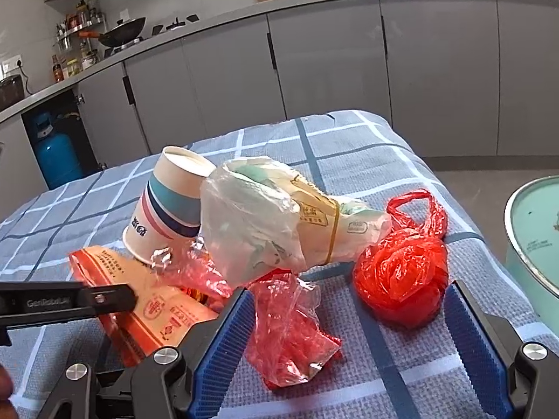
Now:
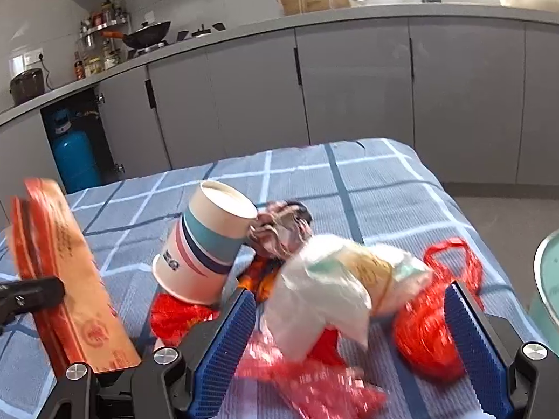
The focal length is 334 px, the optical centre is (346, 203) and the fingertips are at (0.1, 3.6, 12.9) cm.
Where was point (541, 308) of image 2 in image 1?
[516, 261]
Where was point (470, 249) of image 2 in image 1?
[435, 199]
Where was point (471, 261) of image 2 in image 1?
[436, 210]
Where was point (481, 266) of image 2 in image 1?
[446, 215]
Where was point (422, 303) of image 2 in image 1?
[381, 247]
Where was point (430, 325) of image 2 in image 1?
[388, 266]
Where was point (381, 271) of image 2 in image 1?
[328, 208]
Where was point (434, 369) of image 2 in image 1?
[395, 312]
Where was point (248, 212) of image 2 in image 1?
[209, 172]
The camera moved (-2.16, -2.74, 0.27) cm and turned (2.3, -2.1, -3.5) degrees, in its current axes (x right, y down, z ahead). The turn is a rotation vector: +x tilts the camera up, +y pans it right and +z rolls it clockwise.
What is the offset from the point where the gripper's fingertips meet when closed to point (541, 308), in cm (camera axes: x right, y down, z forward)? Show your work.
Same point in image 1: (516, 261)
Lens distortion: too large to triangulate
Estimated depth ≈ 23.2 cm
Right of the camera ≈ 16.2 cm
Down from the camera ≈ 8.7 cm
From the fingertips = (right, down, depth) − fingertips = (16.2, 8.7, 23.2) − (0.1, 3.6, 12.9) = (16.1, 5.1, 10.3) cm
Would the fingertips close on that exact spot? no
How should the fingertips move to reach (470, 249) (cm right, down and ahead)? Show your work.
Same point in image 1: (435, 199)
Lens distortion: too large to triangulate
Estimated depth ≈ 27.7 cm
Right of the camera ≈ 11.0 cm
Down from the camera ≈ 4.1 cm
From the fingertips = (right, down, depth) − fingertips = (11.0, 4.1, 27.7) − (0.1, 3.6, 12.9) = (10.9, 0.5, 14.8) cm
Would the fingertips close on that exact spot? no
